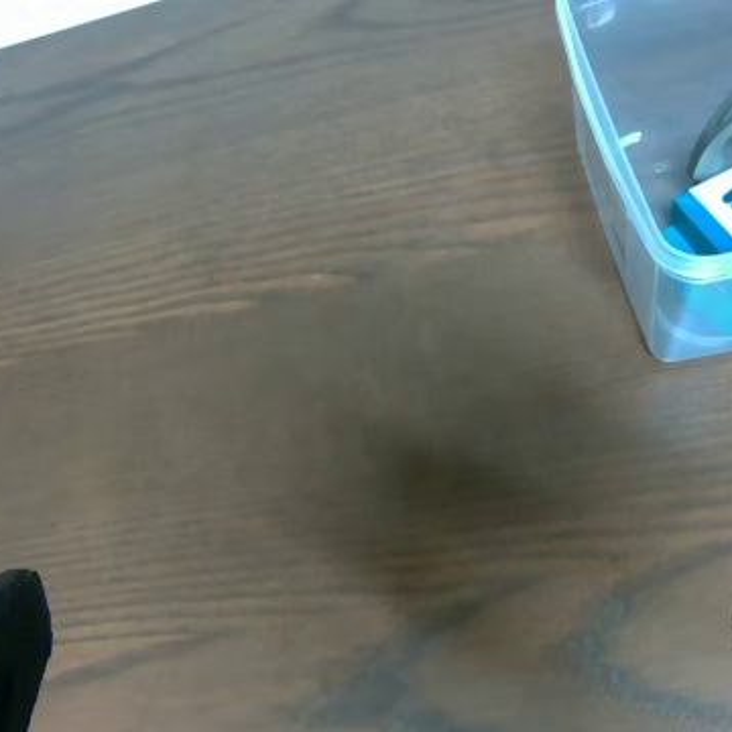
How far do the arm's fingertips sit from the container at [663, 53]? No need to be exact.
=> About 43 centimetres from the container at [663, 53].
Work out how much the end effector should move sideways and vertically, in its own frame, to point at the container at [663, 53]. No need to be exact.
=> Go 16 centimetres to the right and 7 centimetres up.
